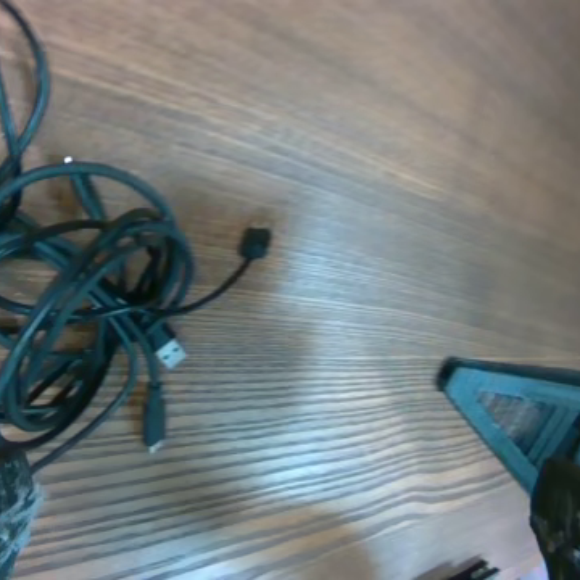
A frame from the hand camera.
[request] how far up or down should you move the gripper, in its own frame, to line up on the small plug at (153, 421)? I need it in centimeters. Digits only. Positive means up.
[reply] -9.9
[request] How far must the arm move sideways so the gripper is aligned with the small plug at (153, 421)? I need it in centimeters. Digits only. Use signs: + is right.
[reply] -6.6
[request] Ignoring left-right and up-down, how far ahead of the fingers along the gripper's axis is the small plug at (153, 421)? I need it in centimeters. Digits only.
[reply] 13.3
